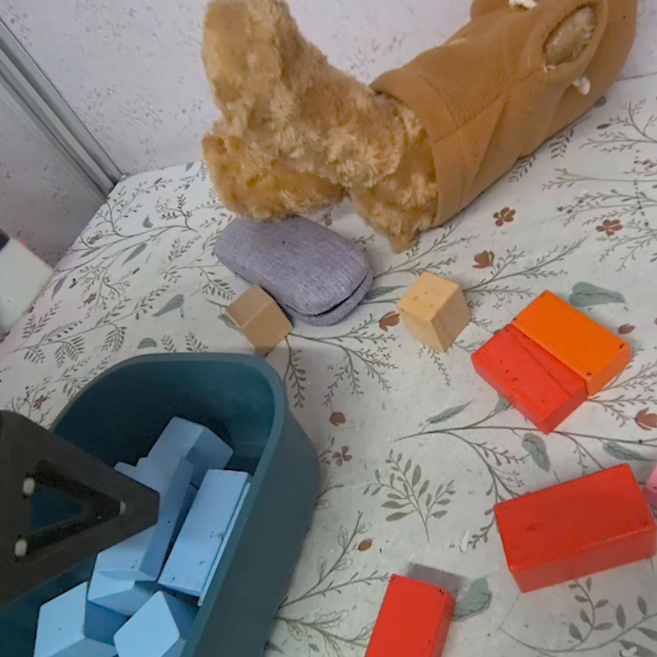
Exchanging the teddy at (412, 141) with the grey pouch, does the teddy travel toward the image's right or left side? left
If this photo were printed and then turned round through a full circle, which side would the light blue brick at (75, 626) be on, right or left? left
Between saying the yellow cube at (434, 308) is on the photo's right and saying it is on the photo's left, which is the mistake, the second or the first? the second
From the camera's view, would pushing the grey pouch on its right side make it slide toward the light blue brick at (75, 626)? yes
